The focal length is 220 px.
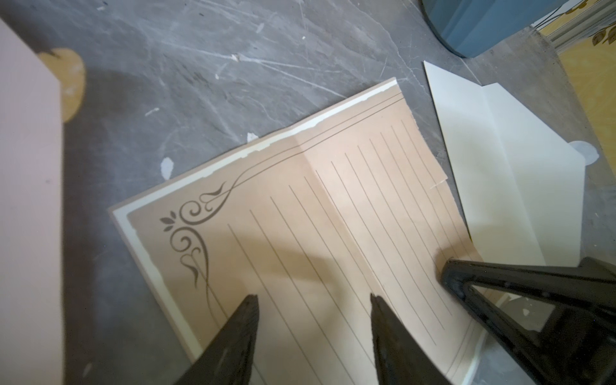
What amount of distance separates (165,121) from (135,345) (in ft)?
0.292

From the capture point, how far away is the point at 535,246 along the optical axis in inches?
8.76

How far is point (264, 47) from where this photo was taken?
144 millimetres

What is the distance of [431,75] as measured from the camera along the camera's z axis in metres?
0.227

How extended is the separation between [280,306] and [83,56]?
0.142 metres

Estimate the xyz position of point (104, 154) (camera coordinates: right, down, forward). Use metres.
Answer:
(-0.088, -0.013, 0.092)

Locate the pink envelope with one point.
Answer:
[30, 200]

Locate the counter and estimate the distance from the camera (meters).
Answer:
[233,66], 0.130 meters

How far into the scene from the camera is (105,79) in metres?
0.099

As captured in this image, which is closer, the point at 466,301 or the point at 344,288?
the point at 344,288

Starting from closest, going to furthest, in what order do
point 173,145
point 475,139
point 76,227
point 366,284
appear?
point 76,227 < point 173,145 < point 366,284 < point 475,139

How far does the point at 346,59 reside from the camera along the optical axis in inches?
6.95

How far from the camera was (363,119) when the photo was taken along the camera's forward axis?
0.164 metres

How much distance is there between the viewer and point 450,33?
0.247m

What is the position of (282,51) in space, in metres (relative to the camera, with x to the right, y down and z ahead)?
(-0.019, -0.088, 0.150)

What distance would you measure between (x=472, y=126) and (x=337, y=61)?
0.561 feet

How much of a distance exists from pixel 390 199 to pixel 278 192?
83mm

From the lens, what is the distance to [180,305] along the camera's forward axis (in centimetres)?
8.9

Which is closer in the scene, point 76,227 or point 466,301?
point 76,227
